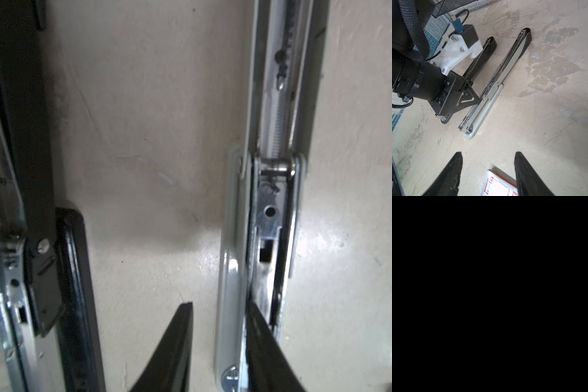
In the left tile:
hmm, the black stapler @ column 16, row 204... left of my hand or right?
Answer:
left
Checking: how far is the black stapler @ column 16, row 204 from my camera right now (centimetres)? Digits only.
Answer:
8.4
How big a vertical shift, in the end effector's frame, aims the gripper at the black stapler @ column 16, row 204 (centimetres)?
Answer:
4.5 up
